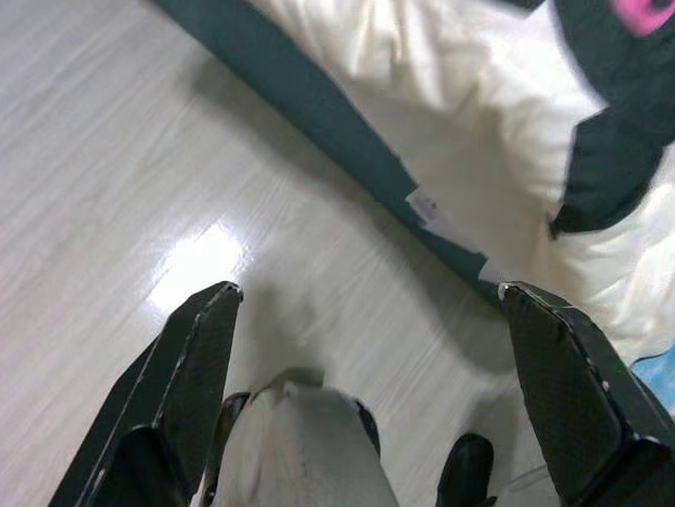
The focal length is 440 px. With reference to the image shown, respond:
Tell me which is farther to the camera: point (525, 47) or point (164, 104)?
point (164, 104)

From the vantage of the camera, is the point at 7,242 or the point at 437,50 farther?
the point at 7,242

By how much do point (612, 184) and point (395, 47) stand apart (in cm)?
16.1

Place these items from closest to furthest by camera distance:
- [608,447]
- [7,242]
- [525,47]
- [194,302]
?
[608,447] → [194,302] → [525,47] → [7,242]

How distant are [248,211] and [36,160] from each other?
0.289 meters

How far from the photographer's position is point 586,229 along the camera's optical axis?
10.68 inches

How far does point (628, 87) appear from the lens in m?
0.237

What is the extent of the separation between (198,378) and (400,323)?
2.046ft

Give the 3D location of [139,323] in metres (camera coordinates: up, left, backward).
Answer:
(-0.097, 0.272, -0.603)

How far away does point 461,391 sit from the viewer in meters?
0.704

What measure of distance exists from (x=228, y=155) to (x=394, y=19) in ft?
1.385

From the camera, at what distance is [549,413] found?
0.086 m

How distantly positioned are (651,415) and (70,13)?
785 millimetres

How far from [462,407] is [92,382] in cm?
54.8

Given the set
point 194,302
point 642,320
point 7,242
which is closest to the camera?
point 194,302

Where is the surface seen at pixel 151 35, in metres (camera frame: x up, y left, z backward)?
(0.320, 0.272, -0.638)

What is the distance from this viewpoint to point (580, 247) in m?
0.282

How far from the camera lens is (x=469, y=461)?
0.656 metres

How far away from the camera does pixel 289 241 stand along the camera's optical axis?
656 mm

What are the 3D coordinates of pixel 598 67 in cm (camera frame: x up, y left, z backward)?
(10.3, -14.5, -23.9)

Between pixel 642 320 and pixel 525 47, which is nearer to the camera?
pixel 525 47

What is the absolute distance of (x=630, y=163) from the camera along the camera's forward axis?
24.7 cm

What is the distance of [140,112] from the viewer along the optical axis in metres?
0.625
